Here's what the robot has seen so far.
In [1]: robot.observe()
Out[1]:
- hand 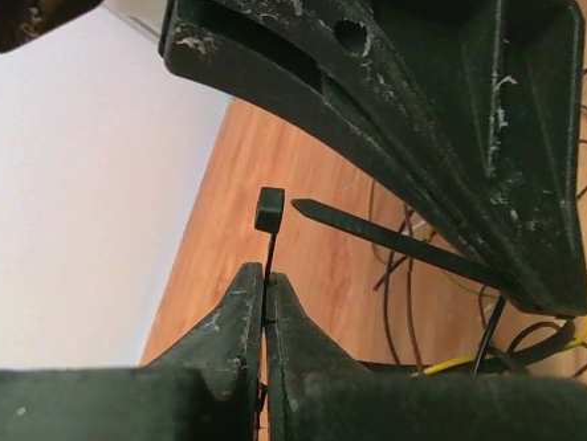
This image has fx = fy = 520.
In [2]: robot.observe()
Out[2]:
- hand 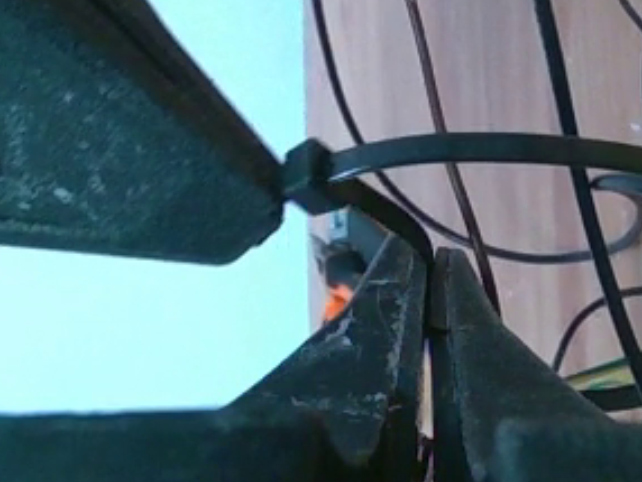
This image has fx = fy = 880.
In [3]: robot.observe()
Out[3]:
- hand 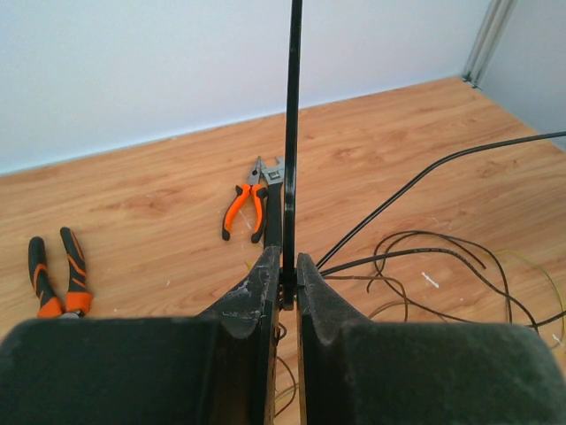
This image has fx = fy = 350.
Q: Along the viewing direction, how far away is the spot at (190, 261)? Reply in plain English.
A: The spot at (190, 261) lies at roughly 442 millimeters from the camera.
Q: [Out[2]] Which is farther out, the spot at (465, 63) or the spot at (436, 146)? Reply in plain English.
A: Looking at the spot at (465, 63) and the spot at (436, 146), the one further back is the spot at (465, 63).
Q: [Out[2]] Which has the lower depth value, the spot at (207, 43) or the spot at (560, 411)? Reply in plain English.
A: Weighing the spot at (207, 43) against the spot at (560, 411) for camera distance, the nearer is the spot at (560, 411).
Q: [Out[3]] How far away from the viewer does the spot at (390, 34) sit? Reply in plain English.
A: The spot at (390, 34) is at a depth of 656 millimeters.
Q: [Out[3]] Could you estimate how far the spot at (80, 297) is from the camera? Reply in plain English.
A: The estimated depth of the spot at (80, 297) from the camera is 388 millimeters.
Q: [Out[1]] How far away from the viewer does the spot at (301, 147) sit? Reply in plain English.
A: The distance from the camera to the spot at (301, 147) comes out to 561 millimeters.
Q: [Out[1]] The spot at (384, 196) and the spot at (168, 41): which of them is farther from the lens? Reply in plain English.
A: Comparing the spot at (168, 41) and the spot at (384, 196), the more distant object is the spot at (384, 196).
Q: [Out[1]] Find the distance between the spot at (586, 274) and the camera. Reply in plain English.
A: The spot at (586, 274) lies at roughly 123 millimeters from the camera.
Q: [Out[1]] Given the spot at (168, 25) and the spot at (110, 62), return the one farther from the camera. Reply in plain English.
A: Comparing how far the spot at (168, 25) and the spot at (110, 62) are from the camera, the farther is the spot at (110, 62).
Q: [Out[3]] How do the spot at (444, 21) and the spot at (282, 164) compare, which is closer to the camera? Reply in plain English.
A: In the depth comparison of the spot at (444, 21) and the spot at (282, 164), the closer one is the spot at (282, 164).
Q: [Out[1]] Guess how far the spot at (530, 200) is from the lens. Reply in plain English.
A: The spot at (530, 200) is at a depth of 124 millimeters.
